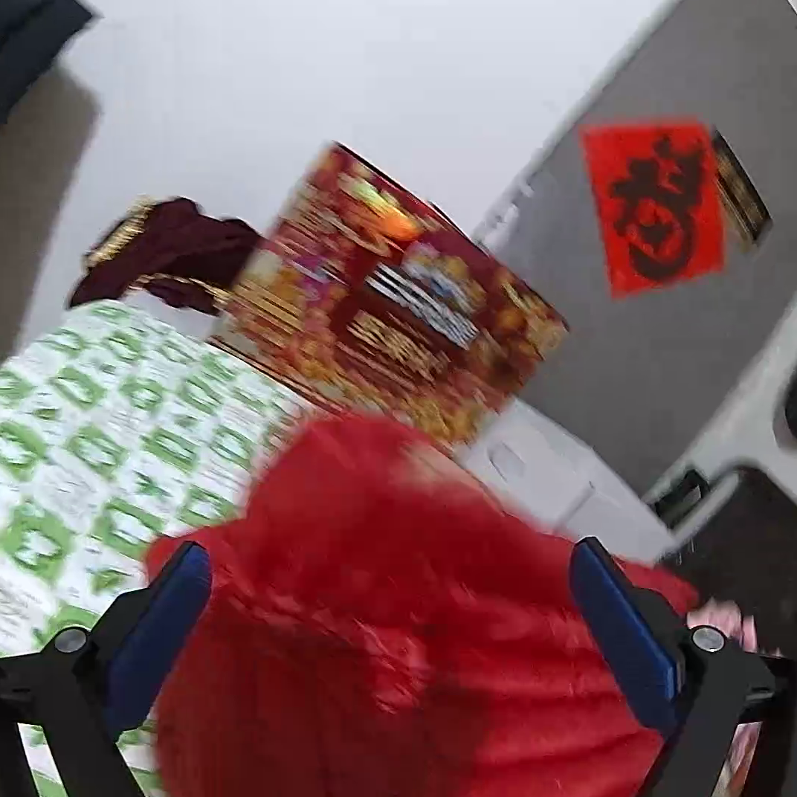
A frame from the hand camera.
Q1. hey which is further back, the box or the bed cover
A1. box

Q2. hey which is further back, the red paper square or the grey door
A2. grey door

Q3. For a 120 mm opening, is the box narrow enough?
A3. No.

